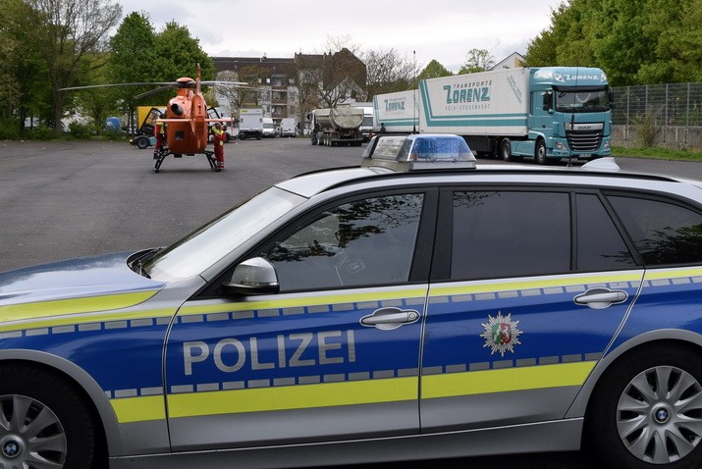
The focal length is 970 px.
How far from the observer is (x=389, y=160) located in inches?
195

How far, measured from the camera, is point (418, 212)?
14.8 ft

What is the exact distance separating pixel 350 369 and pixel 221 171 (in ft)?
90.1

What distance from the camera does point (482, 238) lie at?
4.51 metres

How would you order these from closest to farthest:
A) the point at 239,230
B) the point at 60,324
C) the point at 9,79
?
the point at 60,324 → the point at 239,230 → the point at 9,79

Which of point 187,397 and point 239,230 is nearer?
point 187,397

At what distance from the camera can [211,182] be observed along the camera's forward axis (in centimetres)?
2609

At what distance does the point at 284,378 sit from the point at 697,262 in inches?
82.2

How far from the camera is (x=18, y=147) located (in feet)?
202

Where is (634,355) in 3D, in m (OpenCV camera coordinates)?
(1.30, 0.56, 4.50)

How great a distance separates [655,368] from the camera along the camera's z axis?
450 centimetres

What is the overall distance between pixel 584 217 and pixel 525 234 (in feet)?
1.05

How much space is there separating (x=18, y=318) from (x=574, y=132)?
3034 centimetres

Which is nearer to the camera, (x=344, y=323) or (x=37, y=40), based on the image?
(x=344, y=323)

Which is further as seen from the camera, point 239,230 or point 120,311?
point 239,230

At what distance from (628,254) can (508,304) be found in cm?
71

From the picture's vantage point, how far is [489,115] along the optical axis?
3736 cm

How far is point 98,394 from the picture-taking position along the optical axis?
4029 millimetres

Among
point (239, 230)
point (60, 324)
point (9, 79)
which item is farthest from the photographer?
point (9, 79)

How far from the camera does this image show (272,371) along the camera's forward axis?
414 cm

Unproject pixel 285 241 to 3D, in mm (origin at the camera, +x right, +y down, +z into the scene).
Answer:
(-296, 33, 4352)

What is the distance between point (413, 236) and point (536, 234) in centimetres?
60

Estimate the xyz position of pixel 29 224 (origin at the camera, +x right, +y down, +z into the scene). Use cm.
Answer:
(-529, -17, 1584)
